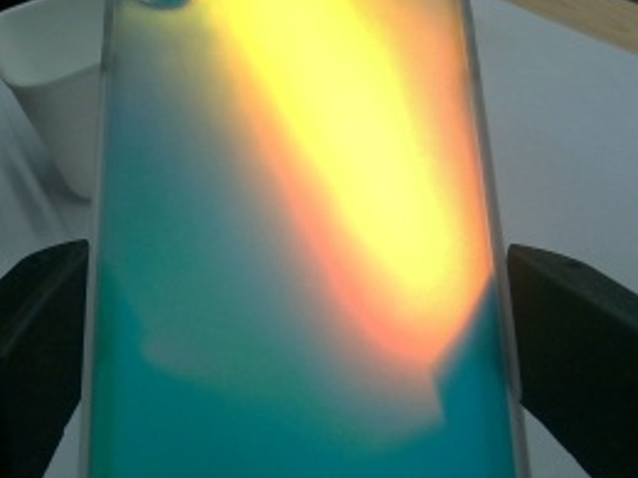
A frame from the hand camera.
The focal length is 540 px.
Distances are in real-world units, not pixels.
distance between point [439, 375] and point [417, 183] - 29 mm
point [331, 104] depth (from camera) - 86 mm
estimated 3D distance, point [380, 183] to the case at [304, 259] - 17 mm
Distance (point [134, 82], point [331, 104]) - 33 mm
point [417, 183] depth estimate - 85 mm
